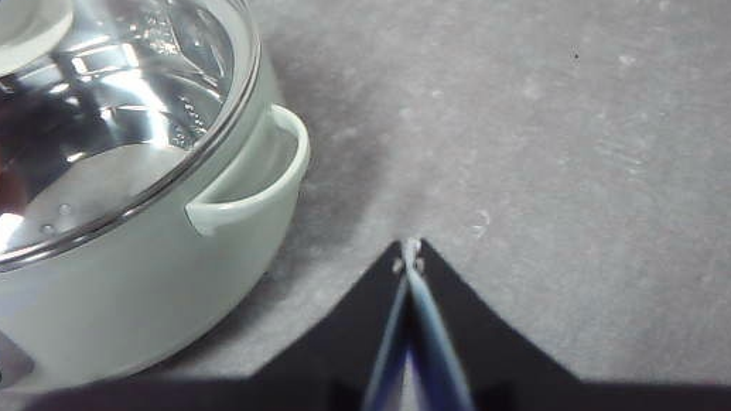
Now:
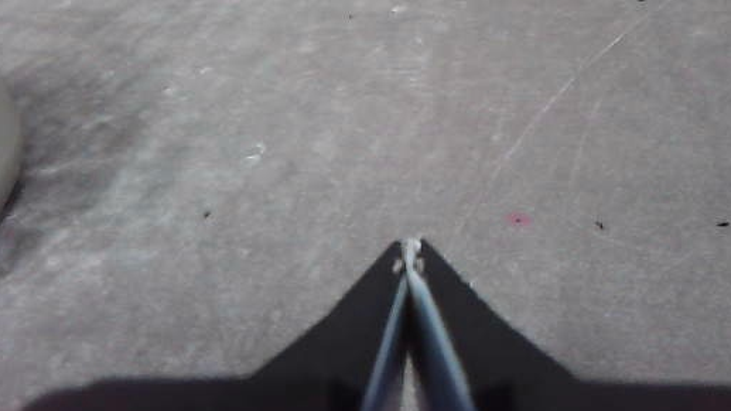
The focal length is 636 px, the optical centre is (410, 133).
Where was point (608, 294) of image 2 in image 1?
out of view
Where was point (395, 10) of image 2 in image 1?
[622, 61]
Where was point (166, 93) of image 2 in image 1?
[402, 116]
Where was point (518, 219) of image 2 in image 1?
hidden
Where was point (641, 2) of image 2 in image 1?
out of view
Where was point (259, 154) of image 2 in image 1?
[484, 225]
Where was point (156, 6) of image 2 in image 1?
out of view
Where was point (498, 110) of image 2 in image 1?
[712, 244]
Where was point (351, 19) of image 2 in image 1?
[577, 61]
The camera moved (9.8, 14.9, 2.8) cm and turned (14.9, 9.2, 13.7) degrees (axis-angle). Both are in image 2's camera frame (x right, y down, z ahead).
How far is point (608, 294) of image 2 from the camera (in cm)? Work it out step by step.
In image 1: out of view, so can't triangulate
Estimated depth ≈ 26.0 cm
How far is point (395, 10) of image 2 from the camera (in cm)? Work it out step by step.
In image 1: (622, 61)
Lens distortion: small
With the camera's turn undone = (622, 61) rotated by (-14.9, -9.2, -13.7) degrees = (511, 191)
Parallax in y = 191 − 10 = 181 px
Pixels from centre = 191 − 133 = 58 px
Depth = (focal length × move down − pixels from centre × move ahead) ÷ parallax = (636 × 14.9 − 58 × 2.8) ÷ 181 = (9476.4 − 162.4) ÷ 181 = 9314 ÷ 181 = 51.5 cm
